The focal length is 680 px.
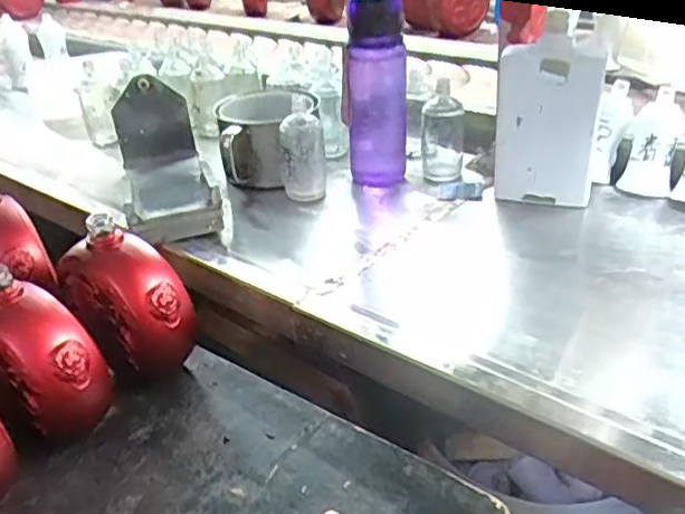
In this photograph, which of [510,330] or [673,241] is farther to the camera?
[673,241]

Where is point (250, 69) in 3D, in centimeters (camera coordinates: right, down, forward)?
(-14.6, -29.9, 108.6)

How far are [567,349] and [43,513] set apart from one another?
0.436 meters

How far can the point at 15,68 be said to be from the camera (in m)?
1.445

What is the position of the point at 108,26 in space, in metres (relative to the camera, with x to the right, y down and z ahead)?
(-0.650, -0.642, 1.891)

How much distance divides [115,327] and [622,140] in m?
0.637

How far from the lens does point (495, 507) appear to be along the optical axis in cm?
48.7

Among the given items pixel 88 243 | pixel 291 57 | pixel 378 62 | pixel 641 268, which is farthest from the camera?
pixel 291 57

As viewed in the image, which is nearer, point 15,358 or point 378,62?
point 15,358

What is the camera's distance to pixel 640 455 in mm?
445

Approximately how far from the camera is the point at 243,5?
192.7 cm

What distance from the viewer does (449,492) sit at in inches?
19.62

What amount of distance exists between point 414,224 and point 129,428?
15.23 inches

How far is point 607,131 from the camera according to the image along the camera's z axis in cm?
78.9

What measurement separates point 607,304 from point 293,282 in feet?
0.981

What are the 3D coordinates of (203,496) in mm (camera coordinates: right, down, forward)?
(-107, 185, 525)

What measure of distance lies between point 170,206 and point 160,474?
34.0cm

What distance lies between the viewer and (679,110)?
2.697 ft

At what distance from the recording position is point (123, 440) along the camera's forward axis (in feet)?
1.909

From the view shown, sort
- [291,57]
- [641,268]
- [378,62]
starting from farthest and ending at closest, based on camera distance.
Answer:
1. [291,57]
2. [378,62]
3. [641,268]

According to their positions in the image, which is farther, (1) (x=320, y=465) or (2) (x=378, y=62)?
(2) (x=378, y=62)

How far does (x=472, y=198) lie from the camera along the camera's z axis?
86.0 centimetres

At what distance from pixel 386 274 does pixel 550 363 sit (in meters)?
0.217
